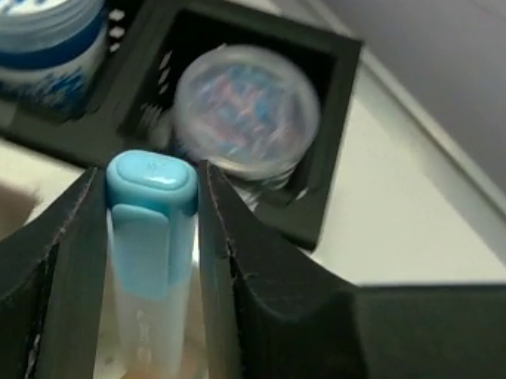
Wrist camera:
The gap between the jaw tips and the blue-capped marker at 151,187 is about 15 mm.
